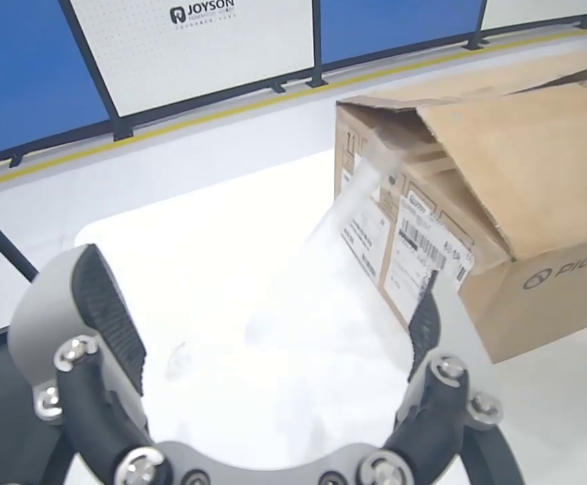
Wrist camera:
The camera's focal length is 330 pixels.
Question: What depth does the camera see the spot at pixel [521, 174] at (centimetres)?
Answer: 21.8 cm.

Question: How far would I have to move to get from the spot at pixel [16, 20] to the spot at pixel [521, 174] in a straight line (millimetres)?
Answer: 2432 mm.

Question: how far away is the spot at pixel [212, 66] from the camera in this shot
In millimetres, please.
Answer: 2227 mm.

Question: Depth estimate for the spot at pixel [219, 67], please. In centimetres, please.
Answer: 224.9 cm.

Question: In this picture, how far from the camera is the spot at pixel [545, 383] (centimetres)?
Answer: 28.9 cm.

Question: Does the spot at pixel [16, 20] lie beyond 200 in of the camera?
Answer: No.

